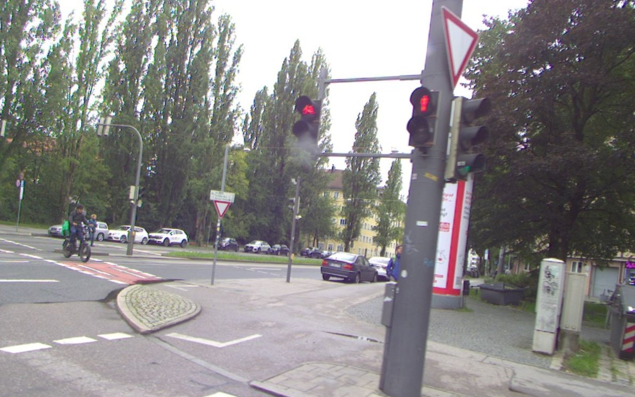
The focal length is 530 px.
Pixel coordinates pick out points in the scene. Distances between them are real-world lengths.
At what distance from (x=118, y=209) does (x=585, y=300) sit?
5174cm

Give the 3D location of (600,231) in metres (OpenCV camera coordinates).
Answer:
(12.24, 1.41, 23.91)

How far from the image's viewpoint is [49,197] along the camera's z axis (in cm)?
4610

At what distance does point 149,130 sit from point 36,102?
19.6m

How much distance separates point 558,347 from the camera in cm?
999

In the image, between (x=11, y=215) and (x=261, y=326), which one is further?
(x=11, y=215)

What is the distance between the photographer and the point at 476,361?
26.4 feet

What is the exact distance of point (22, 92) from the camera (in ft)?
122

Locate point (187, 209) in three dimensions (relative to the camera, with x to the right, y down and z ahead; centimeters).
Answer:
(-1529, 126, 6069)

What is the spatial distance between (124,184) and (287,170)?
87.9ft

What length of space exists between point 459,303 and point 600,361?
5992 mm

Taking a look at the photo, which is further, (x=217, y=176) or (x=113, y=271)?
(x=217, y=176)

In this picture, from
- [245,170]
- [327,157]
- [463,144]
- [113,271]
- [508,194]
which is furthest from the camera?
[245,170]

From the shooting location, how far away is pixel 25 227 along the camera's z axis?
129 ft

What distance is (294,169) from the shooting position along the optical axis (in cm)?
7290

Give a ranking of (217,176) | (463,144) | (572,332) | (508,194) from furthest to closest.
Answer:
(217,176), (508,194), (572,332), (463,144)

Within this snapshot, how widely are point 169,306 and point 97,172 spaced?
4418cm

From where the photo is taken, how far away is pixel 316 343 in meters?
7.90

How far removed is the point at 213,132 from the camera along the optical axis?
50.7 meters

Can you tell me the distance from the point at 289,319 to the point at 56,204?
1697 inches

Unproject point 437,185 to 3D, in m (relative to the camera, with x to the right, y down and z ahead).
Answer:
(1.28, -0.13, 5.84)

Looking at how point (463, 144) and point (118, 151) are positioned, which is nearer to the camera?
point (463, 144)

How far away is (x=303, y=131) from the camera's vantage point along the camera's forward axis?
254 inches
